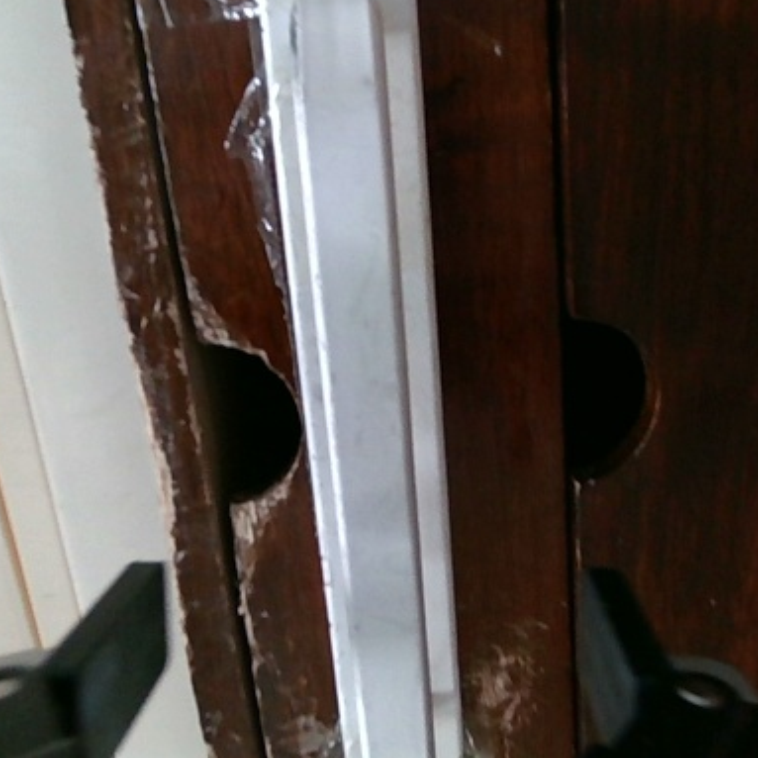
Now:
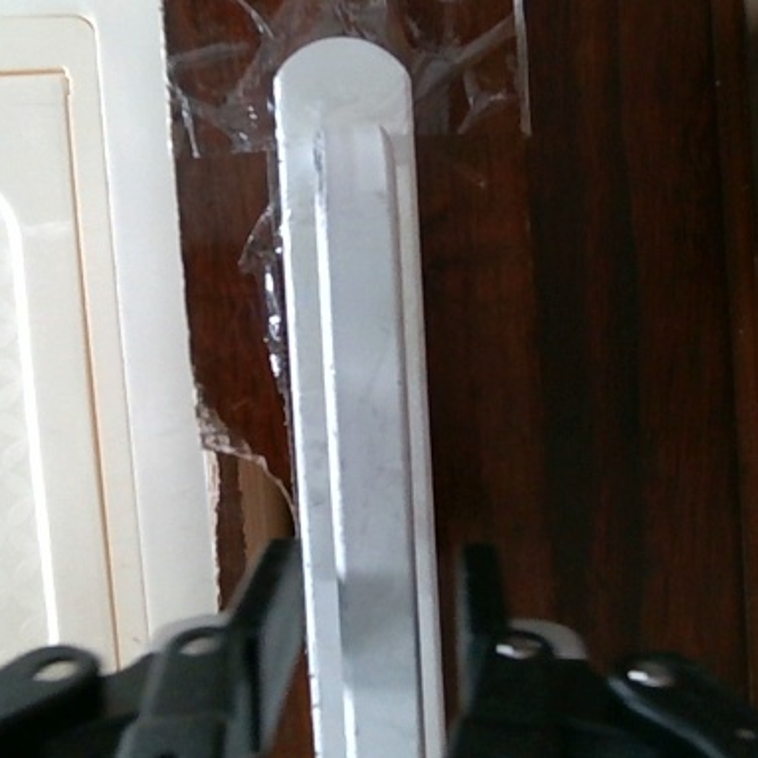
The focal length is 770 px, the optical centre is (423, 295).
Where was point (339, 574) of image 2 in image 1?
moved
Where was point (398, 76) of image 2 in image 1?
moved
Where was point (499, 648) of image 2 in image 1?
on the gripper
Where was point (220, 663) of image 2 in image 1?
on the gripper
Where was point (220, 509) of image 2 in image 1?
[179, 533]
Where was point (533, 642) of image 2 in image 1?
on the gripper
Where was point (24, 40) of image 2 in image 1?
out of view
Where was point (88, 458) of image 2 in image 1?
out of view
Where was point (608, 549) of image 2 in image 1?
out of view
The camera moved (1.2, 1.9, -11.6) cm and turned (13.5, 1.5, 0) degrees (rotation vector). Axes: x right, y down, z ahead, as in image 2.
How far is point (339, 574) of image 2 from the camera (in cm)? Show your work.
Match in image 1: it moved, so can't triangulate
Estimated depth ≈ 14.8 cm
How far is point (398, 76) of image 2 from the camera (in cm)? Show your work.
Match in image 1: it moved, so can't triangulate
Estimated depth ≈ 14.8 cm
